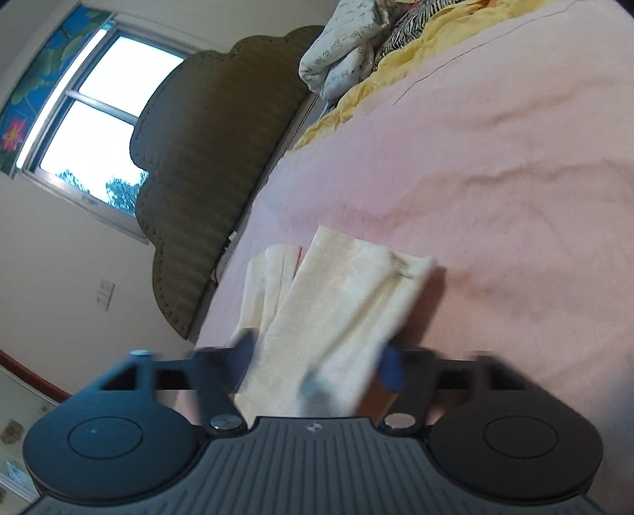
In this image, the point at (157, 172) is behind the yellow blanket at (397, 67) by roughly 3 ft.
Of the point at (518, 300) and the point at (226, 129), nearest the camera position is the point at (518, 300).
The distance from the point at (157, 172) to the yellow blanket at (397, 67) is 5 ft.
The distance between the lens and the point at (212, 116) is 5 ft.
